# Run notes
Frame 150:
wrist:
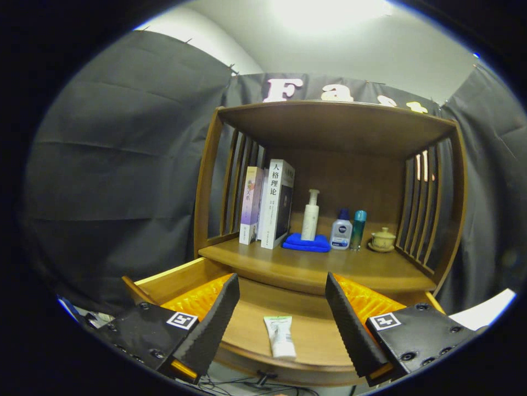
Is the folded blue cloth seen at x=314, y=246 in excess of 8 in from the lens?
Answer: yep
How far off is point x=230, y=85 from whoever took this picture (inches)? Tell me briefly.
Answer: That's 44.5 in.
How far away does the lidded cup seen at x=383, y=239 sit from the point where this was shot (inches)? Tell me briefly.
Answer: Somewhere near 17.1 in.
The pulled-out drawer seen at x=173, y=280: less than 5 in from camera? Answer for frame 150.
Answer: nope
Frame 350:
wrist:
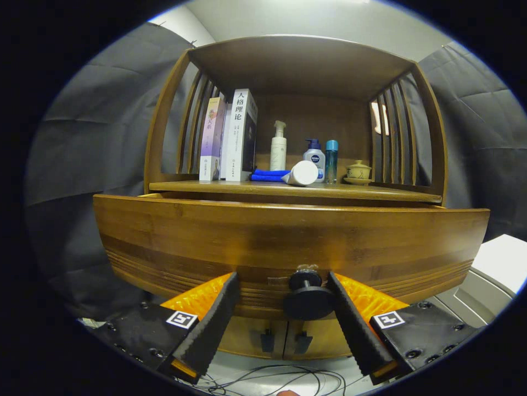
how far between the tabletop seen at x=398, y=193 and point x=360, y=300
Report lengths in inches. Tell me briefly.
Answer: 8.5 in or so.
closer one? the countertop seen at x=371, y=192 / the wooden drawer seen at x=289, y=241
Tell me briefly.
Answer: It's the wooden drawer.
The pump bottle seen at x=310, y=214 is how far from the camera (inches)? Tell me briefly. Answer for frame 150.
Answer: Around 20.7 in.
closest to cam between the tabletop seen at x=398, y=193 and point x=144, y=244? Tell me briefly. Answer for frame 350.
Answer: Point x=144, y=244 is nearer the lens.
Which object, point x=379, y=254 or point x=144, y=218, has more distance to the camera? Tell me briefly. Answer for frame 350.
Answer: Probably point x=144, y=218.
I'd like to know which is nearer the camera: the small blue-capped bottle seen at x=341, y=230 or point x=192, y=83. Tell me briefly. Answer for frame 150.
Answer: Going with the small blue-capped bottle seen at x=341, y=230.
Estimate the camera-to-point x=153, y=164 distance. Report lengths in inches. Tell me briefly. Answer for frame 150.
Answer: That's 30.4 in.
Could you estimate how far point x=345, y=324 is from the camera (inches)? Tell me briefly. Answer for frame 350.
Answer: Depth: 2.9 in.
